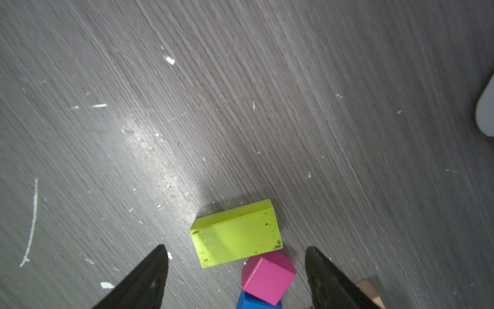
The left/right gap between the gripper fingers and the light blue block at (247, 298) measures 8 mm right.
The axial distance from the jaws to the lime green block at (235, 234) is 20 mm.
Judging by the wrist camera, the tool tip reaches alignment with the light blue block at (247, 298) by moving down.
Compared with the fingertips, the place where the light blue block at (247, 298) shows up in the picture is lower.
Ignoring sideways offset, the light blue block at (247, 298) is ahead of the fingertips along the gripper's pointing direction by 8 mm.
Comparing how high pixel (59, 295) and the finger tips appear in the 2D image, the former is lower.
